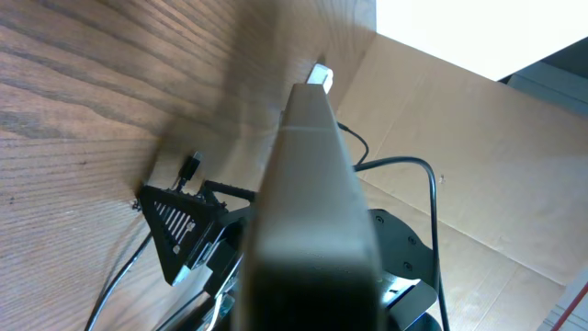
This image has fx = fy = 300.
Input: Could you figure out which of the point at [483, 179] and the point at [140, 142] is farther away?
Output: the point at [483, 179]
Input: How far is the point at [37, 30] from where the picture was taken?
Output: 128 mm
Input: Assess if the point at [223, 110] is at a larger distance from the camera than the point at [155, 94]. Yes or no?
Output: yes
